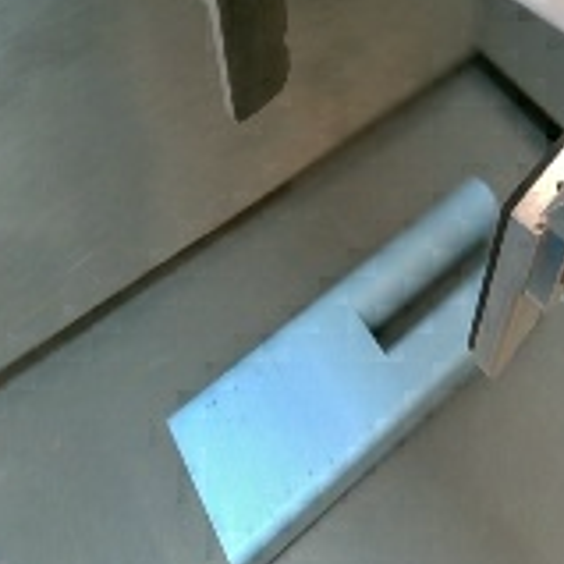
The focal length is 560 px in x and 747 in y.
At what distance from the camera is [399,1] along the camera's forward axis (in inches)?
10.76

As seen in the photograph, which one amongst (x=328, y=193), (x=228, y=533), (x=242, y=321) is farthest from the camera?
(x=328, y=193)

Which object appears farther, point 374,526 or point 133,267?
point 133,267

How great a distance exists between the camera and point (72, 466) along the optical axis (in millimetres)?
218

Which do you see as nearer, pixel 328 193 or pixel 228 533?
pixel 228 533

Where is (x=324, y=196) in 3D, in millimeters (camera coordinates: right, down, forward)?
(21, -30, 266)

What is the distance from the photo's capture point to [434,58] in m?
0.282

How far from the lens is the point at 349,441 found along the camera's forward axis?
188mm

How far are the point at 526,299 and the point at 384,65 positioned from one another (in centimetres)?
18.2

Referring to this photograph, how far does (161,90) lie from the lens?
0.243m

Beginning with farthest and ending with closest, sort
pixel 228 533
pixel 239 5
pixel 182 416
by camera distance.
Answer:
pixel 182 416
pixel 228 533
pixel 239 5

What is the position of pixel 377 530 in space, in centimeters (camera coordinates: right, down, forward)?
(3.4, 6.6, 19.2)

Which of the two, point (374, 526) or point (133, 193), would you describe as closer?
point (374, 526)

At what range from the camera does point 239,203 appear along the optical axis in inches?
10.09

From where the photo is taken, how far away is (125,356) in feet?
0.782

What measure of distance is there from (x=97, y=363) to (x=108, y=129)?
0.073 meters

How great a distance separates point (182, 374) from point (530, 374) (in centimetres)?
14.1

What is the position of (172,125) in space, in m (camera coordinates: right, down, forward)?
(-0.047, -0.050, 0.245)

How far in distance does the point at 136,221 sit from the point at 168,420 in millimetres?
66

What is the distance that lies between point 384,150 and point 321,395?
0.119m

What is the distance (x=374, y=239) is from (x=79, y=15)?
14.0 cm

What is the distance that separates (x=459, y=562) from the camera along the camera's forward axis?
7.21 inches

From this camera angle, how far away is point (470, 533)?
0.187 meters
